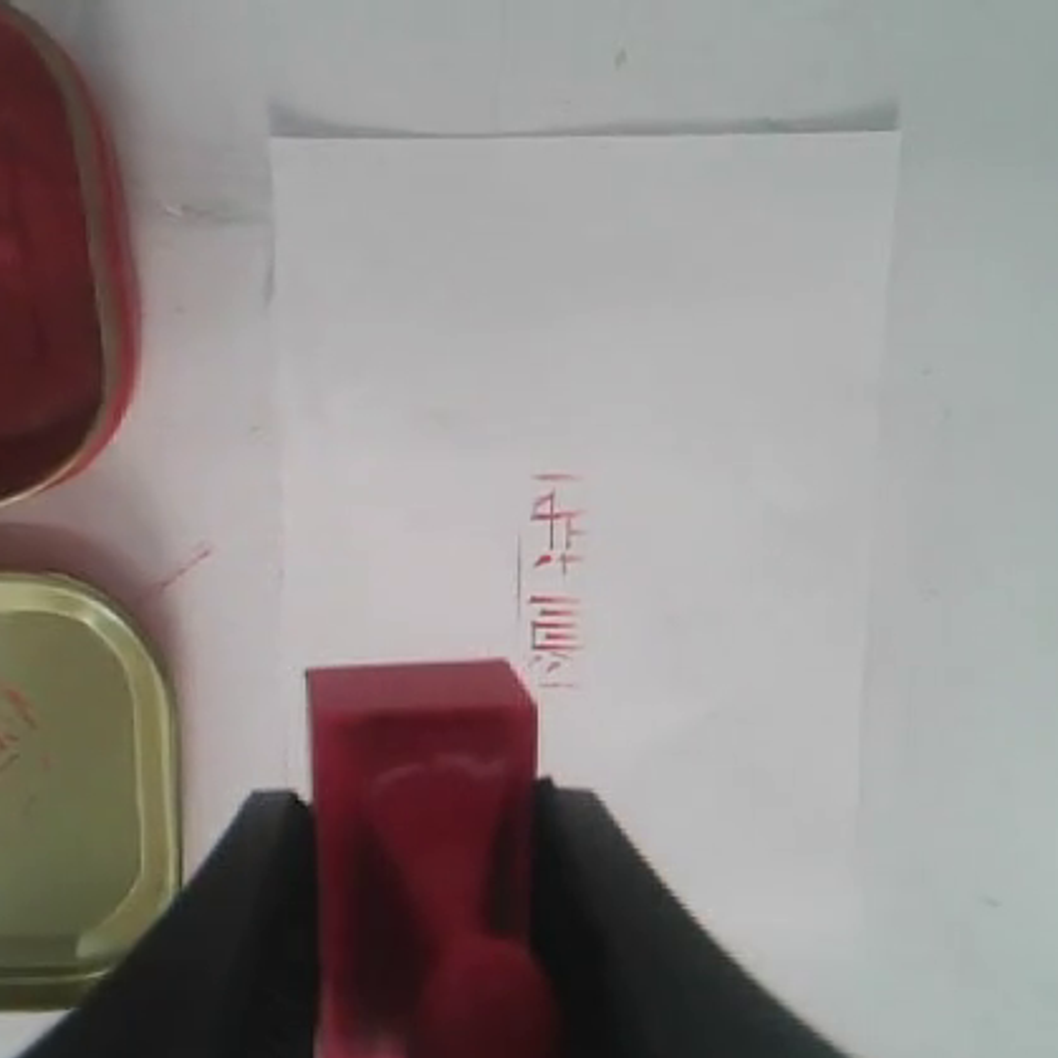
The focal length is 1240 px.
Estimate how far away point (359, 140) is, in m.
0.213
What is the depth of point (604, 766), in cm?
23.1
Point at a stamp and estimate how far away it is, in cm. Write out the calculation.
Location: (422, 938)
Edges: (323, 948), (529, 934)
Apparent size = sqrt((529 - 323)^2 + (948 - 934)^2) = 206 px
Real size: about 1.8 cm
Distance from the camera = focal length * real size / apparent size = 1240 * 1.8 / 206 = 10.8 cm
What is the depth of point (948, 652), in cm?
22.4
